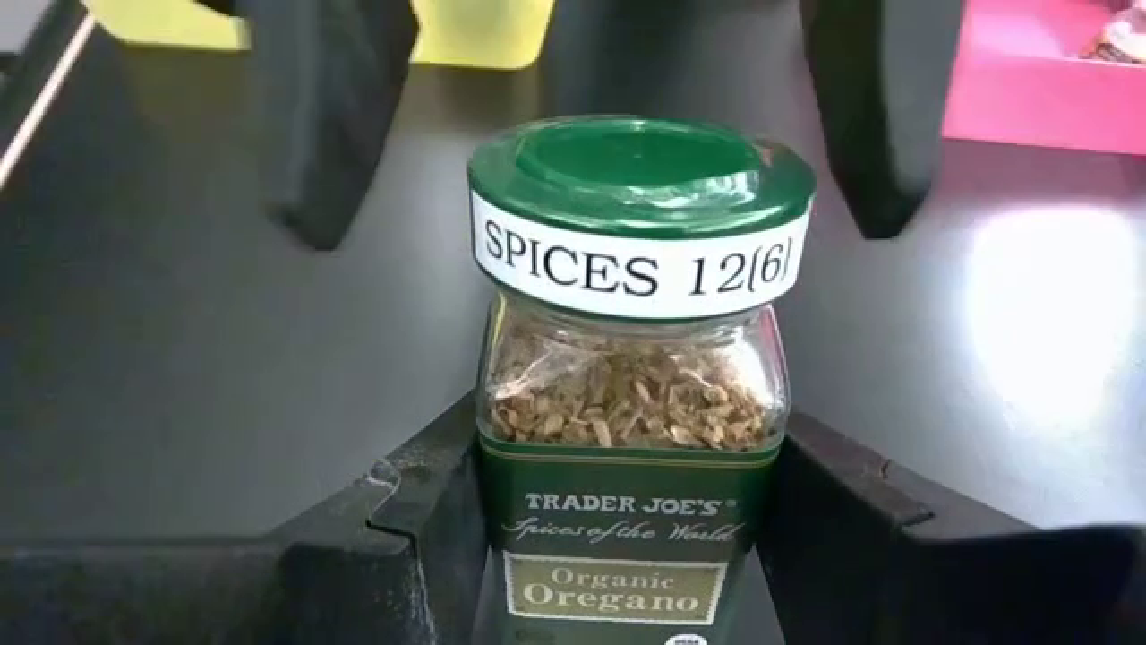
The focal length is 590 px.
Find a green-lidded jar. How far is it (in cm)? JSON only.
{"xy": [638, 214], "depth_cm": 5.9}
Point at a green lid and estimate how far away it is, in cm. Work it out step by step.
Position in the image: (606, 176)
Opposite edges: (469, 164), (814, 191)
Apparent size = sqrt((814 - 469)**2 + (191 - 164)**2) = 346 px
Physical size ~ 4.0 cm
Distance from the camera = focal length * physical size / apparent size = 590 * 4.0 / 346 = 6.8 cm
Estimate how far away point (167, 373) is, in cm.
23.3
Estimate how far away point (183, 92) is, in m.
0.302
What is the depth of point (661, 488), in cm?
7.3
